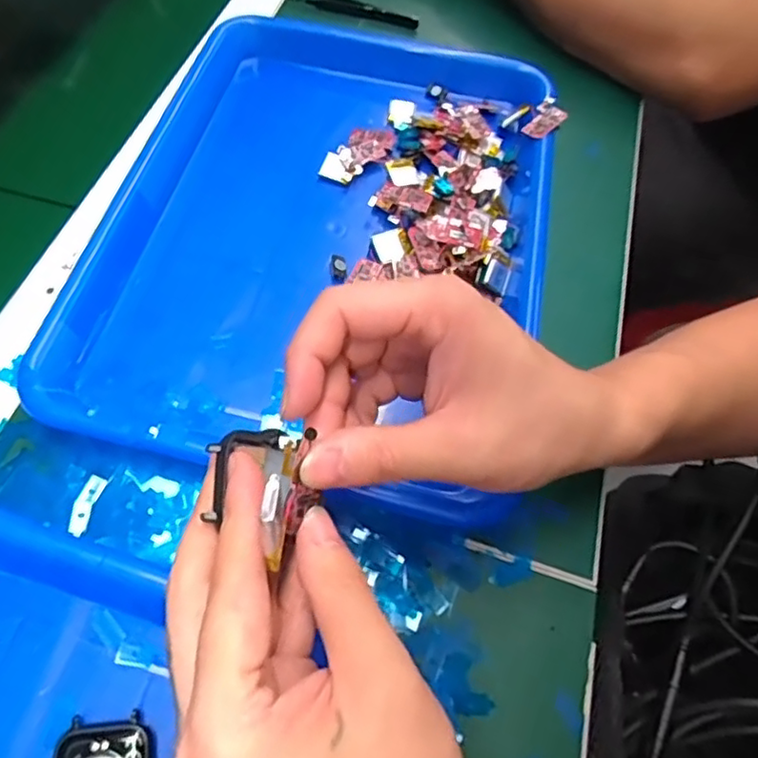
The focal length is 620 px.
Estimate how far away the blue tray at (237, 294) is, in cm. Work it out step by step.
Edge pixels: (16, 382), (516, 497)
Actual size ≈ 31.4 cm
Size in pixels = √((516 - 16)² + (497 - 382)²) = 513 px
Distance = focal length · actual size / size in pixels = 620 · 31.4 / 513 = 37.9 cm
